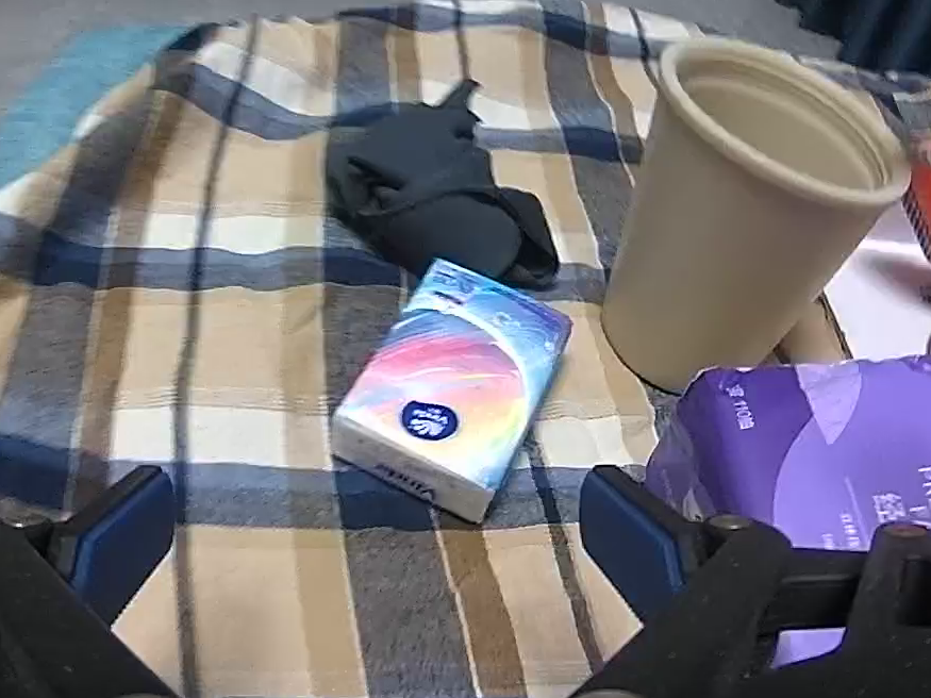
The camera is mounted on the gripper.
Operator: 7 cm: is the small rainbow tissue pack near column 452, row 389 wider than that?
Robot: no
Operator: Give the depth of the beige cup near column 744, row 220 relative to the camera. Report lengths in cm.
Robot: 17.7 cm
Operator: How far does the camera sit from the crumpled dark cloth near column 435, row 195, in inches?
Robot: 9.2 in
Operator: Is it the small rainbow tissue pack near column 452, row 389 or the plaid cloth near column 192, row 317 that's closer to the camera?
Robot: the small rainbow tissue pack
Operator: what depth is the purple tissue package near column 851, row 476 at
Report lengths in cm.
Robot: 14.8 cm
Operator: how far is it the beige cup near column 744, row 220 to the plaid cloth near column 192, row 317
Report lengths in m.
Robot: 0.157 m
